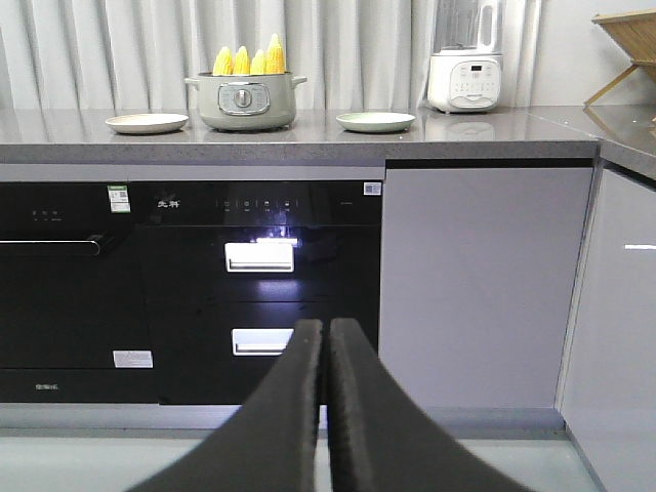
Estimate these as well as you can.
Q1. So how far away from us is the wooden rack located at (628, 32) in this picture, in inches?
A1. 57.2

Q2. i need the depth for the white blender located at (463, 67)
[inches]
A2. 57.6

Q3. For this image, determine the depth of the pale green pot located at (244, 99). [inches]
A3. 49.6

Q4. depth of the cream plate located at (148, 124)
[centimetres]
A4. 126.4

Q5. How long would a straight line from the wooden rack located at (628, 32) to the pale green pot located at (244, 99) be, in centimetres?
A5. 110.1

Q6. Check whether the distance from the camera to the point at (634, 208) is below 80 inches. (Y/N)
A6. Y

